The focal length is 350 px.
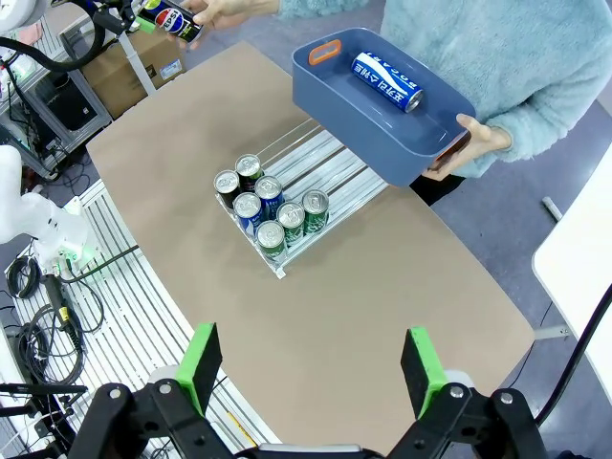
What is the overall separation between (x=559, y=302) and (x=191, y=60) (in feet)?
7.879

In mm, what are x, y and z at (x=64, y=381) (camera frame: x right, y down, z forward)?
(-693, 412, 757)

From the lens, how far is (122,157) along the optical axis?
32.97 inches

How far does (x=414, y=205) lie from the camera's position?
0.783 m

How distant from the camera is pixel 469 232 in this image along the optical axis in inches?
67.76

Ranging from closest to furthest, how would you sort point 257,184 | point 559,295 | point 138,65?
point 257,184 → point 559,295 → point 138,65

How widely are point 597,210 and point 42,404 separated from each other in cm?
180.1

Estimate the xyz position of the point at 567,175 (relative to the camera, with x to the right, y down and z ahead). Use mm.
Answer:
(1794, -429, 1836)

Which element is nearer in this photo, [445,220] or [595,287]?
[595,287]

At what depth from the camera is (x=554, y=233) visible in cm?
76.7

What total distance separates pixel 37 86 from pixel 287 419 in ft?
7.804

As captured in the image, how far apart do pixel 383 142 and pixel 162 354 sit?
29.02 inches

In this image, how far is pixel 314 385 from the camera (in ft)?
2.182

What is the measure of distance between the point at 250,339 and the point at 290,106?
0.598 meters

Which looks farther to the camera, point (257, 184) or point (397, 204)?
point (397, 204)

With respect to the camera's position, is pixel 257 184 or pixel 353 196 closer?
pixel 257 184

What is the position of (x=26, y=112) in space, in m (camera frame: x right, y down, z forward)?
(-1.881, -0.850, 1.654)

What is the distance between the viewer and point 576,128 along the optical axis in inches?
77.16

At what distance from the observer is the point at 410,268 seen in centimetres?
73.7

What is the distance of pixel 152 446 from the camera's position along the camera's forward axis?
0.729 meters

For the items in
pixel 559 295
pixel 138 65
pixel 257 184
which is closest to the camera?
pixel 257 184

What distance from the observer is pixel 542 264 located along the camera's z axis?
744 mm

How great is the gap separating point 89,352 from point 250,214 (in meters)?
0.654
